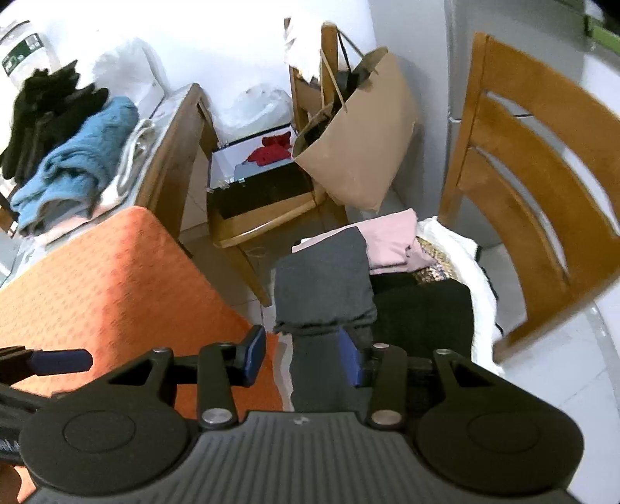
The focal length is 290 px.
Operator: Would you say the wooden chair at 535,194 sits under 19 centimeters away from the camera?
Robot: no
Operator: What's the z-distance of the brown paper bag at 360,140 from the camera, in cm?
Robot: about 58.4 centimeters
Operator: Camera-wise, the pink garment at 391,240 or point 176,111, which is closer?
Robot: the pink garment at 391,240
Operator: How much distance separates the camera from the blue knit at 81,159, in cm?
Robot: about 35.0 centimeters
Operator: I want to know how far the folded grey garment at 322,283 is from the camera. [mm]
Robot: about 524 millimeters
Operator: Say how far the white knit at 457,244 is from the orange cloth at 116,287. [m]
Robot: about 0.648 meters
